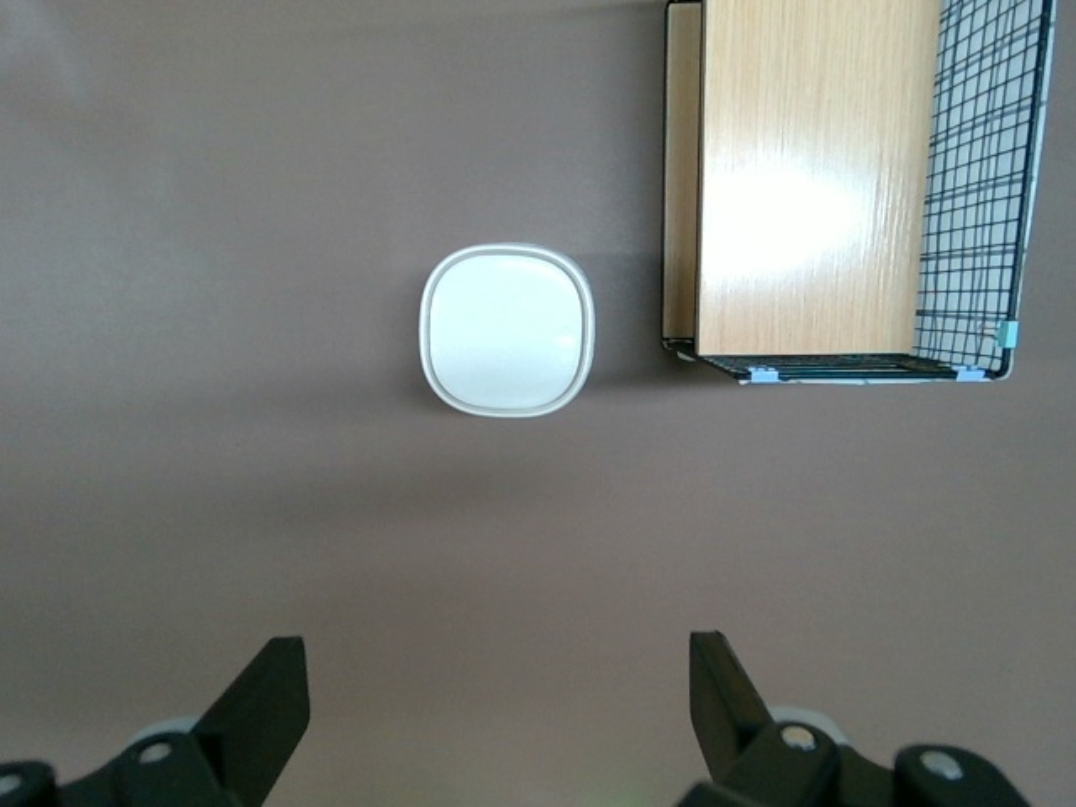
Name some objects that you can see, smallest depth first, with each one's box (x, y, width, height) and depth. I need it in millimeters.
- black wire basket: [666, 0, 388, 383], 382 mm
- light wooden board: [696, 0, 244, 355], 437 mm
- white plastic container: [420, 244, 175, 173], 489 mm
- light wooden board: [662, 2, 39, 336], 566 mm

